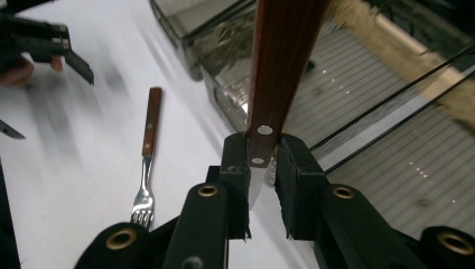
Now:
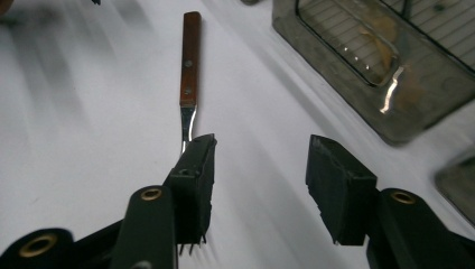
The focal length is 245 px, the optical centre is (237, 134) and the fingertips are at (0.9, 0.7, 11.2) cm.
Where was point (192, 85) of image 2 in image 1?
[151, 142]
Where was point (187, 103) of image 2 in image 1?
[147, 154]
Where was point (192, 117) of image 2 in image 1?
[150, 164]
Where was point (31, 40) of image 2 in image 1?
[42, 100]
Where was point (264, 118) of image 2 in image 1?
[196, 165]
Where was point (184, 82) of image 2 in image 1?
[146, 138]
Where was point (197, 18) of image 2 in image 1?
[159, 92]
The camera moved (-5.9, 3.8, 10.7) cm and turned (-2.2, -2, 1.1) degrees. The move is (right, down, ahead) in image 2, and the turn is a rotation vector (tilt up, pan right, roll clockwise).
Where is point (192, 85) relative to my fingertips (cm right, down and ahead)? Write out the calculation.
Match in image 1: (151, 142)
Lens distortion: small
Corrected for the turn = (151, 142) rotated by (2.2, 2, -1.1) degrees = (161, 134)
Shift in y = 134 - 85 = 49 px
Pixels from centre = 134 - 134 = 0 px
Depth = (focal length * move down - pixels from centre * move ahead) / shift = (245 * 3.8 - 0 * 10.7) / 49 = (931 - 0) / 49 = 931 / 49 = 19.0 cm
Right of the camera = (x - centre x) * depth / focal length = (192 - 237) * 19.0 / 245 = -3.5 cm
Down from the camera = (y - centre y) * depth / focal length = (85 - 134) * 19.0 / 245 = -3.8 cm
Offset = (right, down, depth) - fingertips = (-3.5, -3.8, 19.0) - (0.9, 0.7, 11.2) = (-4.4, -4.5, 7.8) cm
Between the fingers? no
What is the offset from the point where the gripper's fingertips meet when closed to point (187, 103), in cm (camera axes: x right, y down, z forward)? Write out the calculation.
Match in image 1: (147, 154)
Lens distortion: small
Corrected for the turn = (147, 154) rotated by (2.2, 2, -1.1) degrees = (157, 146)
Shift in y = 146 - 103 = 43 px
Pixels from centre = 146 - 134 = 12 px
Depth = (focal length * move down - pixels from centre * move ahead) / shift = (245 * 3.8 - 12 * 10.7) / 43 = (931 - 128.4) / 43 = 802.6 / 43 = 18.7 cm
Right of the camera = (x - centre x) * depth / focal length = (187 - 237) * 18.7 / 245 = -3.8 cm
Down from the camera = (y - centre y) * depth / focal length = (103 - 134) * 18.7 / 245 = -2.4 cm
Offset = (right, down, depth) - fingertips = (-3.8, -2.4, 18.7) - (0.9, 0.7, 11.2) = (-4.7, -3.1, 7.5) cm
Between the fingers? no
